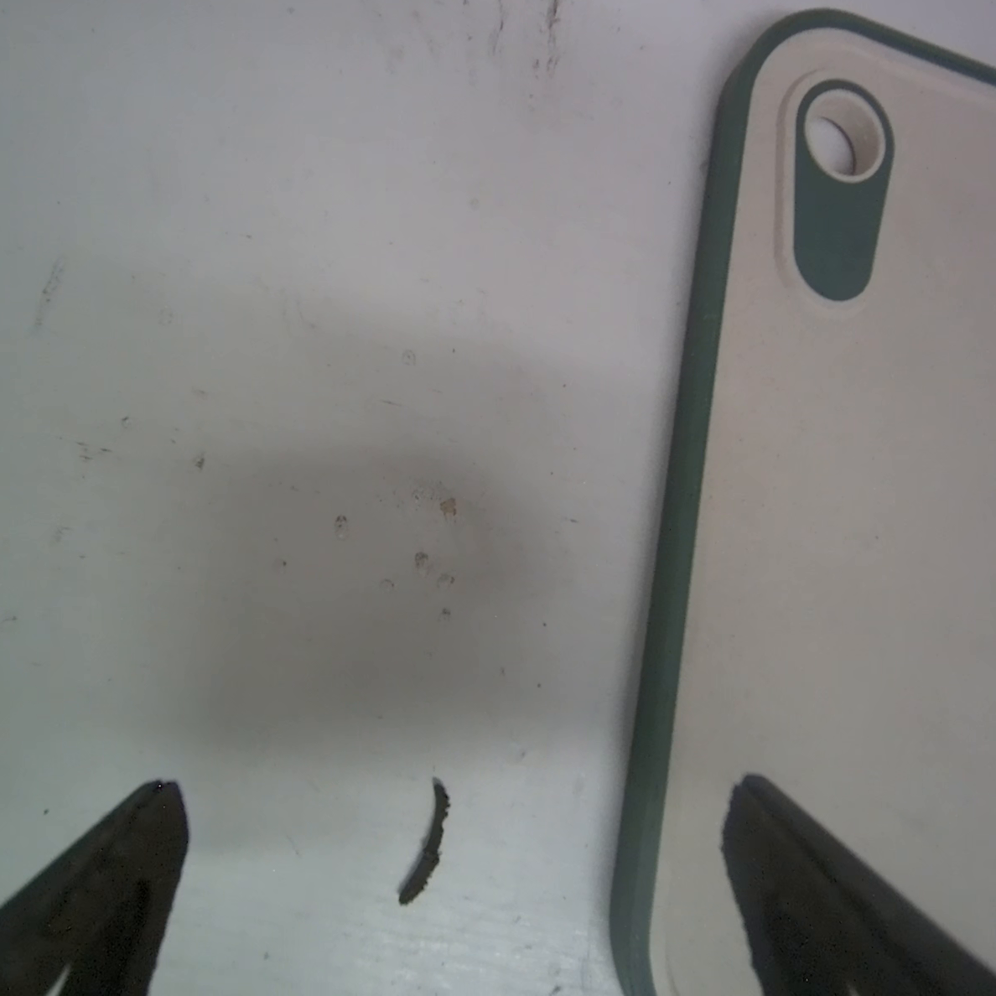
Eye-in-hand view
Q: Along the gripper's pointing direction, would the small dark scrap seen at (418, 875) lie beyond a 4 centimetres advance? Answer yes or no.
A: no
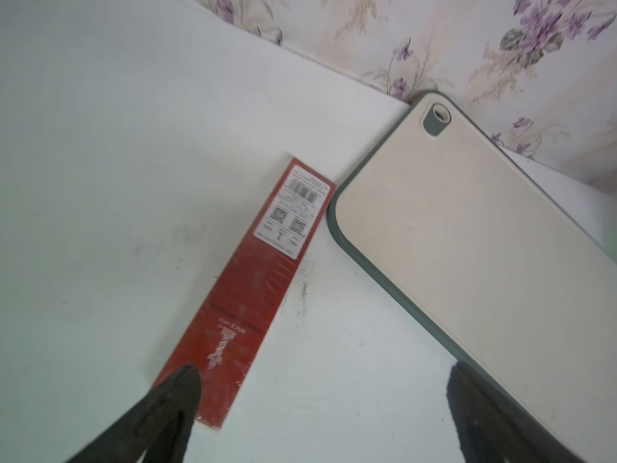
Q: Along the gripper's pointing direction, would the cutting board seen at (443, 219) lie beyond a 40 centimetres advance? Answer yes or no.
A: no
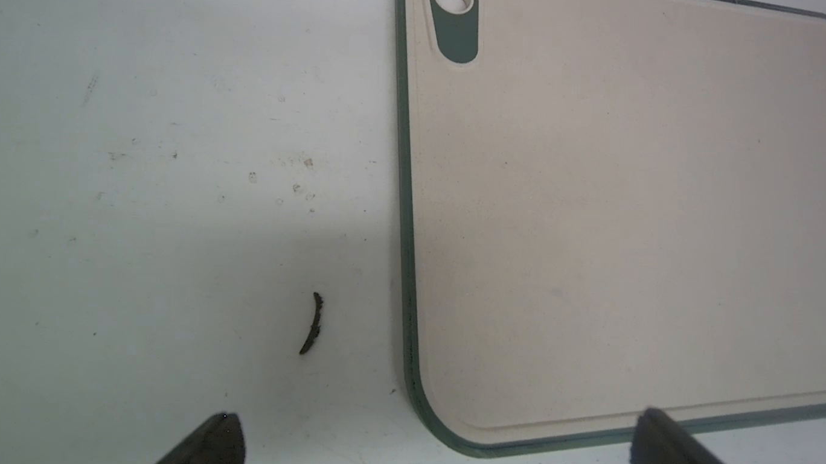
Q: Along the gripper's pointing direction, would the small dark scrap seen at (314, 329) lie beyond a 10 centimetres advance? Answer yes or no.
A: no
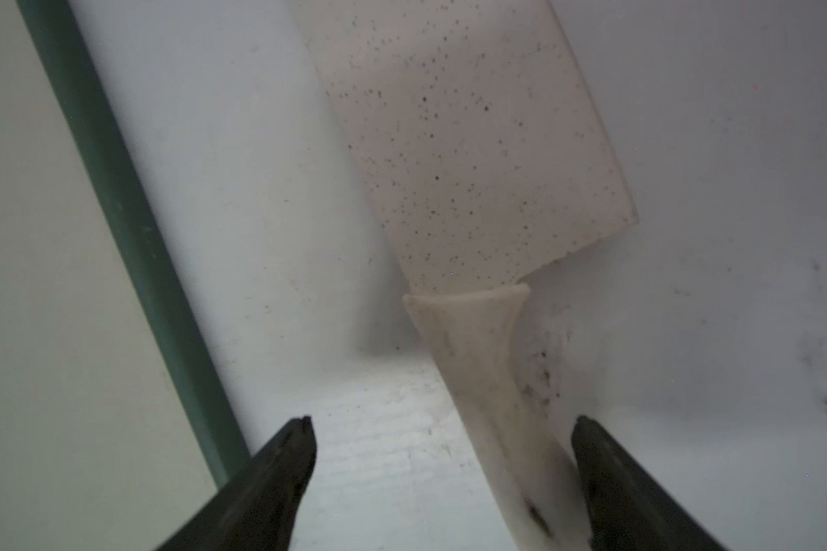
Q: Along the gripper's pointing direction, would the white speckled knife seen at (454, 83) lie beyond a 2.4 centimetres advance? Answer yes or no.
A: yes
